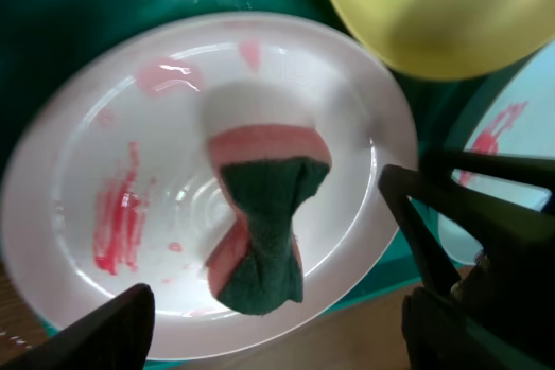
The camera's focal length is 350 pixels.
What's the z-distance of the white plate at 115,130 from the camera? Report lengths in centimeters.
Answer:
That's 13.5 cm.
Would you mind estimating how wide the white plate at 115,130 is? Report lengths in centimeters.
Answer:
Looks like 17.7 cm.
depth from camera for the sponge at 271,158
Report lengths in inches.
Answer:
Estimated at 5.5 in.
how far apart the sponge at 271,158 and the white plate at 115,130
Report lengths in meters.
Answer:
It comes to 0.062 m.
